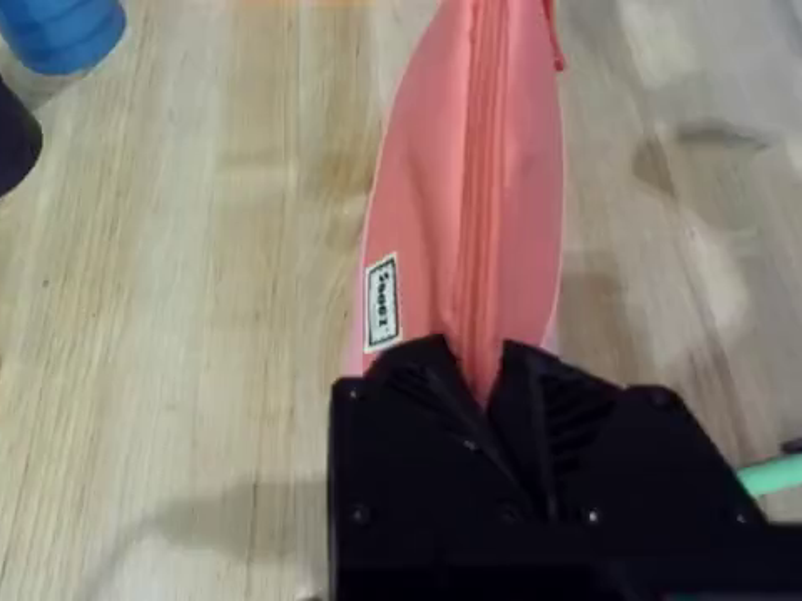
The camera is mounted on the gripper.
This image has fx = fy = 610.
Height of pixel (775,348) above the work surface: 0 centimeters.
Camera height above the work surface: 26 centimeters.
